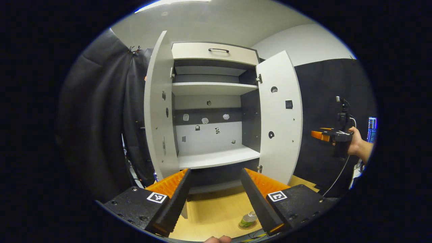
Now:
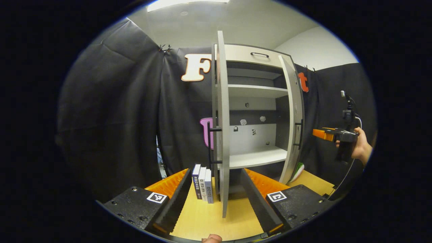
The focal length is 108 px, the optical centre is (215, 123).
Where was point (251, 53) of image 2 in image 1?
[209, 49]
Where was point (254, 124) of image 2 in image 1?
[217, 122]
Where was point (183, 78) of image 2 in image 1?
[145, 78]
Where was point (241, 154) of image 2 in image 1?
[204, 153]
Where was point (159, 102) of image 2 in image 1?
[124, 103]
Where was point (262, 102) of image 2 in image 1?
[224, 100]
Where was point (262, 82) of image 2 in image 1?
[226, 79]
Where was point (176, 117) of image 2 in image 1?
[139, 118]
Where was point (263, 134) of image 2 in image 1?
[228, 132]
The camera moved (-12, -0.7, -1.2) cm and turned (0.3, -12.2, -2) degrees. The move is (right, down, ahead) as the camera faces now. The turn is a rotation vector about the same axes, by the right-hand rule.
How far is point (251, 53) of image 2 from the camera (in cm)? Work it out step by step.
Same point in image 1: (209, 49)
Lens distortion: too large to triangulate
Depth by eye: about 45.4 cm
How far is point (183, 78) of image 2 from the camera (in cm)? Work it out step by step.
Same point in image 1: (145, 78)
Lens distortion: too large to triangulate
Depth by eye: about 77.2 cm
